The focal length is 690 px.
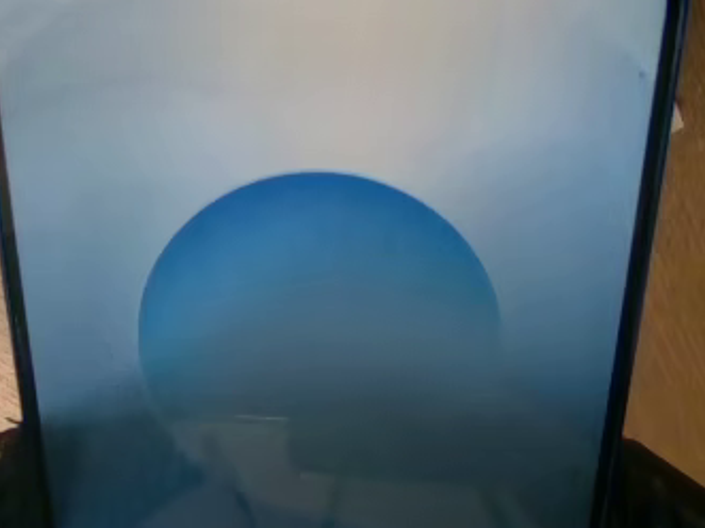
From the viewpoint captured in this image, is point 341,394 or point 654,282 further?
point 654,282

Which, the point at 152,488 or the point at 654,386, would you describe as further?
the point at 654,386

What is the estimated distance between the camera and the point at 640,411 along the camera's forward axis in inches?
10.26

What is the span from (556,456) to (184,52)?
0.211 feet

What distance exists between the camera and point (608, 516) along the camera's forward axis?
0.296ft

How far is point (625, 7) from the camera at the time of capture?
0.068 metres

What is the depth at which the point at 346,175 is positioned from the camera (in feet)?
0.245

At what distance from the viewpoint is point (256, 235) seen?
0.077 m

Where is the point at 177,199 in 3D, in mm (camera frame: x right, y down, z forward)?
(-19, -7, 76)

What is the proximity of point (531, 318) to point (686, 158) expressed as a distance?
5.18 inches

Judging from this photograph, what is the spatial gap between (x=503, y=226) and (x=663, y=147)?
19 millimetres

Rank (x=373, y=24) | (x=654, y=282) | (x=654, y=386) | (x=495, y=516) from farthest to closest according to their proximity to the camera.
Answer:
(x=654, y=386), (x=654, y=282), (x=495, y=516), (x=373, y=24)

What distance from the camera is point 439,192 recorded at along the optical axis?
0.075m

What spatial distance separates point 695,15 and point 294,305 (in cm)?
13.3

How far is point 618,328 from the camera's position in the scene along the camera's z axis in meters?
0.081

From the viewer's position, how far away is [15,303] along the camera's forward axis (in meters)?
0.081

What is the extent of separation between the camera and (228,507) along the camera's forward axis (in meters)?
0.089

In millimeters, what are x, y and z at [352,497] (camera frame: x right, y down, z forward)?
(0, 29, 89)

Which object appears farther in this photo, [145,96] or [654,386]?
[654,386]

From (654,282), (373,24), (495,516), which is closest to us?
(373,24)

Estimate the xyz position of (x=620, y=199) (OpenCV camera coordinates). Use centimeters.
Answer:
(2.9, -0.7, 7.5)

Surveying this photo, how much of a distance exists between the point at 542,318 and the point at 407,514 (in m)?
0.031

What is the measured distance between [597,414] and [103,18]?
0.235 ft
